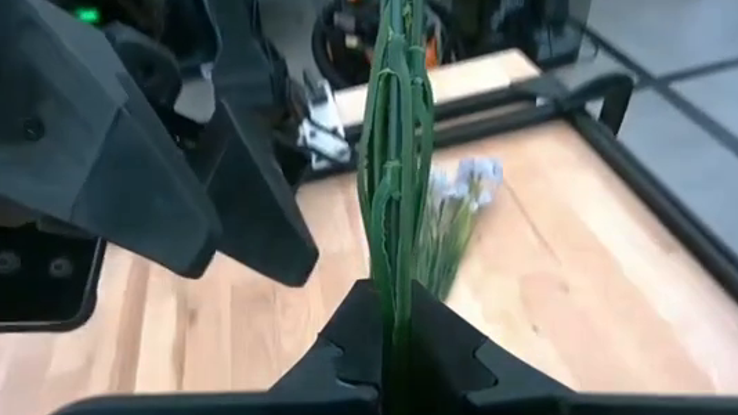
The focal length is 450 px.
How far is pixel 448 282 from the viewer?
43.4 cm

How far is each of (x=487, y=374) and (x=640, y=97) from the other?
2319mm

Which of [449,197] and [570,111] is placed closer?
[449,197]

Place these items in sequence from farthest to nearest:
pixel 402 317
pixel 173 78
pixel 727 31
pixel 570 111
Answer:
pixel 727 31 → pixel 570 111 → pixel 173 78 → pixel 402 317

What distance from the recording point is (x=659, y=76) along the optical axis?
210.3cm

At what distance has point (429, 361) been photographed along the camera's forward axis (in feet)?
0.240

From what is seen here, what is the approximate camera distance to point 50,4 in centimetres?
10.3

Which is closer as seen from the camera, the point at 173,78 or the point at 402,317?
the point at 402,317

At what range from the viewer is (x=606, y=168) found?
0.518m

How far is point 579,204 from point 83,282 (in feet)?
1.526

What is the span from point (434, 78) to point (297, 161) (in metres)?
0.524

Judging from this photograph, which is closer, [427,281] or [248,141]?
[248,141]

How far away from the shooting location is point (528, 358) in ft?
1.236

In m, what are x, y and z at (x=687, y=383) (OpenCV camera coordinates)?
(0.246, 0.136, 0.350)

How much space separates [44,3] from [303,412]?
0.380 feet

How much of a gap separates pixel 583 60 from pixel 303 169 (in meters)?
2.424

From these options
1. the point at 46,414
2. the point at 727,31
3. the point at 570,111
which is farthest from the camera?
the point at 727,31

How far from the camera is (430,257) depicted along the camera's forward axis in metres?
0.446

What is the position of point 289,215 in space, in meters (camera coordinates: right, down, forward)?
(-0.022, 0.002, 0.121)

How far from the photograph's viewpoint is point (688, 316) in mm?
387

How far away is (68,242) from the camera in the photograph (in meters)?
0.162

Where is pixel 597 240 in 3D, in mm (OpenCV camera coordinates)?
(227, 33, 452)

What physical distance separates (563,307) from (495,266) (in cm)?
7.1
